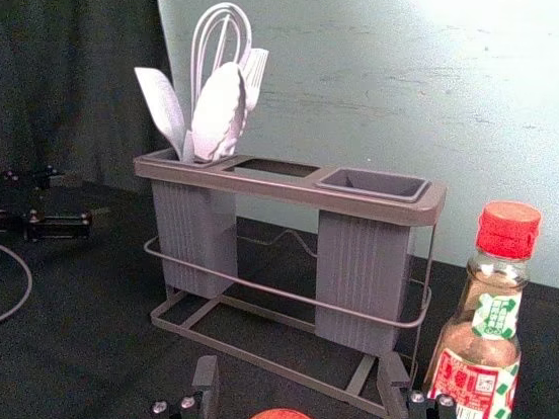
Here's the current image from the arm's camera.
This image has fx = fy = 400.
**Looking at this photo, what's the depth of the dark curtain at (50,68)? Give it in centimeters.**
Looks like 77 cm.

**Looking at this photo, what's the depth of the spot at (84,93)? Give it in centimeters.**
Looks like 84 cm.

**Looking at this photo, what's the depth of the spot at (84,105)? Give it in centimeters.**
Looks like 84 cm.

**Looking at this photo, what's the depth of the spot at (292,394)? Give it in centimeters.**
Looks like 30 cm.

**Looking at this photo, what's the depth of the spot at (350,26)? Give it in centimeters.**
Looks like 74 cm.

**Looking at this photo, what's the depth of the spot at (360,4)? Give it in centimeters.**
Looks like 72 cm.

